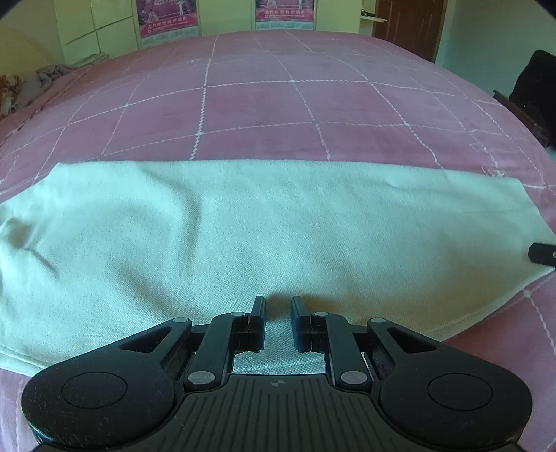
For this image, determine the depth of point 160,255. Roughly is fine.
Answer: 0.18 m.
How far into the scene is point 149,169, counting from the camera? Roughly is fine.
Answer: 0.24 m.
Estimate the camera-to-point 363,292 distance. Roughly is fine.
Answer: 0.16 m.
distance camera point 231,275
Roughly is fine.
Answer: 0.17 m.
